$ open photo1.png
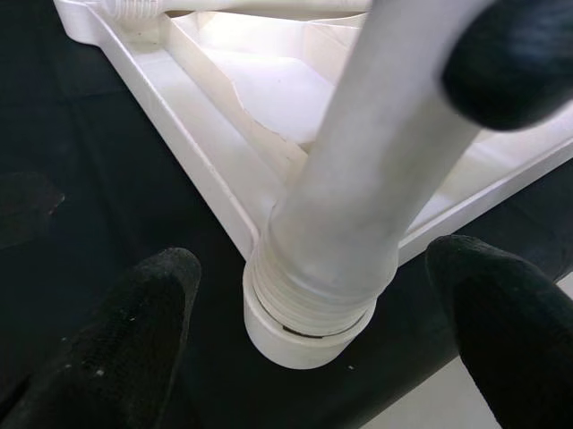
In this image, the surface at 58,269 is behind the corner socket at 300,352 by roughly 3 cm.
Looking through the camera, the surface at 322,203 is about 10 cm away.
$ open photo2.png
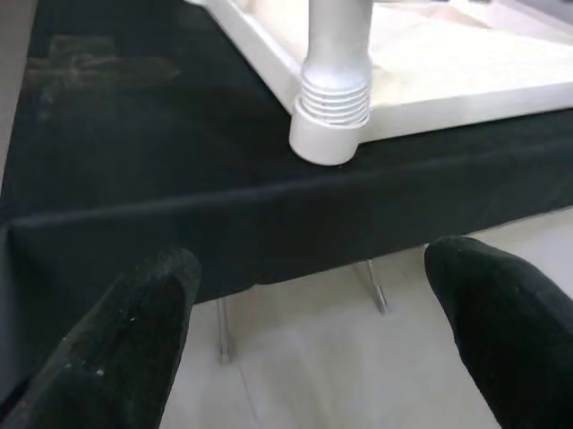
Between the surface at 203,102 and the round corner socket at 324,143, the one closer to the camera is the round corner socket at 324,143.
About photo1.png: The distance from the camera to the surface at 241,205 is 18 cm.
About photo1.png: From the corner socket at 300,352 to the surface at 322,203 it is 8 cm.
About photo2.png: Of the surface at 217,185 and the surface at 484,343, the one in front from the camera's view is the surface at 484,343.
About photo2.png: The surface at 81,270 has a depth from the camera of 22 cm.
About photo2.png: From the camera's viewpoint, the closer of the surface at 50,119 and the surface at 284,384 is the surface at 50,119.
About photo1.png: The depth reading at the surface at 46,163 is 23 cm.
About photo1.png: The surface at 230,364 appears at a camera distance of 16 cm.
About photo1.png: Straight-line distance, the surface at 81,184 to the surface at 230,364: 15 cm.
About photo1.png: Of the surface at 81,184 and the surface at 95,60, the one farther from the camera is the surface at 95,60.
